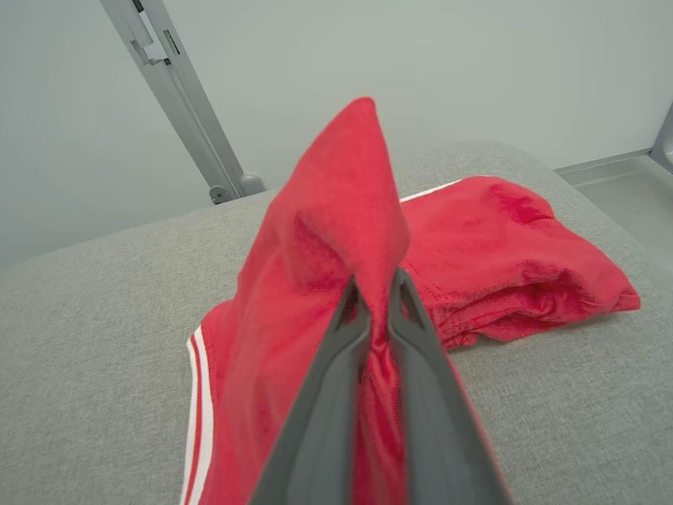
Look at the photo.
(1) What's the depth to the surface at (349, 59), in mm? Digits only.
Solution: 587
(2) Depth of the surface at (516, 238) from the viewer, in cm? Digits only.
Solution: 24.3
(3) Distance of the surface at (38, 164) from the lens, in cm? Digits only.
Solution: 63.3
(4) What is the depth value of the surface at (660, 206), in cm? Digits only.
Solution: 78.8
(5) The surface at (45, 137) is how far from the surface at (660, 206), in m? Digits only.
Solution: 1.328
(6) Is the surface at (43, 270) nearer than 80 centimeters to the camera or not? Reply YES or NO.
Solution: YES.
